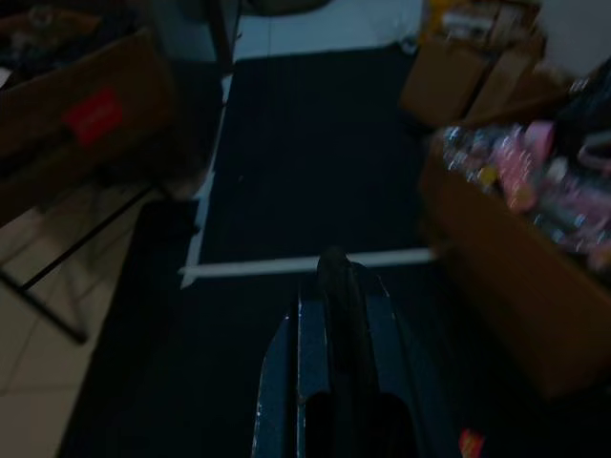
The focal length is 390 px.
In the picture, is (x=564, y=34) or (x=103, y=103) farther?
(x=564, y=34)

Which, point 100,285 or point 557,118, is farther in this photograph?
point 100,285

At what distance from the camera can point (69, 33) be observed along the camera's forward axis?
78.5cm

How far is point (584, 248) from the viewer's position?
58.9 centimetres

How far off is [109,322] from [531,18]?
1424mm

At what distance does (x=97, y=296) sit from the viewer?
3.383 feet

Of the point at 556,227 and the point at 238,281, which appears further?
the point at 238,281

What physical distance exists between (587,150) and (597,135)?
0.035m

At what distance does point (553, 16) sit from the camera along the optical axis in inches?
43.30

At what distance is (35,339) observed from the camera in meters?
0.981

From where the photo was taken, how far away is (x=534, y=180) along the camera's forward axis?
0.665 m

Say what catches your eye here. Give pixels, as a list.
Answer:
- red scrap (467,445)

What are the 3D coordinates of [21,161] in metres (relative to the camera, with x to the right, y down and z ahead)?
(-0.461, -0.107, 0.631)

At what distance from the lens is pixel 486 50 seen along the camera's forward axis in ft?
3.546

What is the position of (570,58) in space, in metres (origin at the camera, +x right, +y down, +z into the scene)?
(0.721, -0.460, 1.051)

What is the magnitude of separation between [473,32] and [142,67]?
90.1 centimetres

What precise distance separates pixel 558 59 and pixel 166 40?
42.39 inches

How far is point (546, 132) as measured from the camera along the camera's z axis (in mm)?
734
